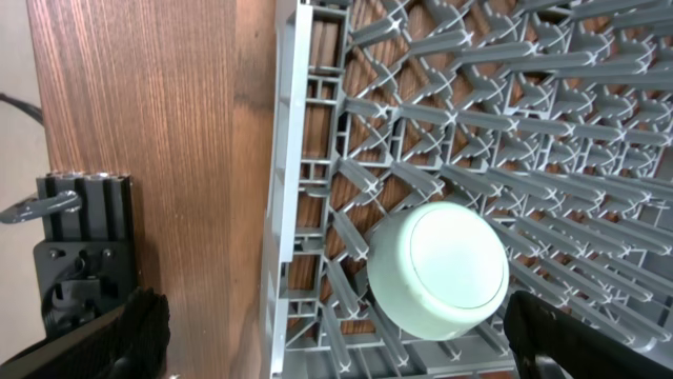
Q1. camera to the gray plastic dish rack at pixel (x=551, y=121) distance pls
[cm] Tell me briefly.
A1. Estimated at 33.4cm.

